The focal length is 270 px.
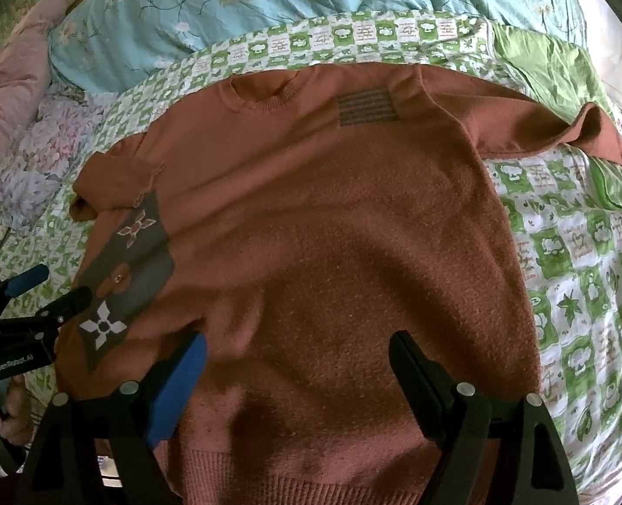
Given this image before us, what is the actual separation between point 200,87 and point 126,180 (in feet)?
0.762

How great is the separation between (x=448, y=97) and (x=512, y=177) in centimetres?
13.4

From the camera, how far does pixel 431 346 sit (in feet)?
0.476

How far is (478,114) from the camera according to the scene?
0.231 m

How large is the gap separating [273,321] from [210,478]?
125 millimetres

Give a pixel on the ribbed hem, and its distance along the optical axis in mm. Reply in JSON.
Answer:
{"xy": [299, 483], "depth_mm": 110}

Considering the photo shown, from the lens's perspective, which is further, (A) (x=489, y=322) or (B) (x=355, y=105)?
(B) (x=355, y=105)

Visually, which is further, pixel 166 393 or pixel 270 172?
pixel 270 172

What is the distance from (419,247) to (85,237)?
44.2 cm

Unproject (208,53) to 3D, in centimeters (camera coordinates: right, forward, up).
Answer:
(-20.4, 41.4, 41.7)

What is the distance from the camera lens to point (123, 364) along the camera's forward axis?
18.4 cm

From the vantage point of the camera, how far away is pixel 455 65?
1.005 feet

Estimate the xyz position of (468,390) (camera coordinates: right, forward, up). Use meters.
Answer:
(0.051, 0.066, -0.043)

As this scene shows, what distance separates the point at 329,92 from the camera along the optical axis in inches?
13.15

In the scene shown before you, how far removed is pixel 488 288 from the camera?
14.7cm

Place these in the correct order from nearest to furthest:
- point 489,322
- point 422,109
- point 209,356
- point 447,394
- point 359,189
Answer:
1. point 447,394
2. point 489,322
3. point 209,356
4. point 359,189
5. point 422,109

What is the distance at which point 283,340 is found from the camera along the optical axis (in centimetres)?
17.2

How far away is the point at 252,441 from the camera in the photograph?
0.427 feet
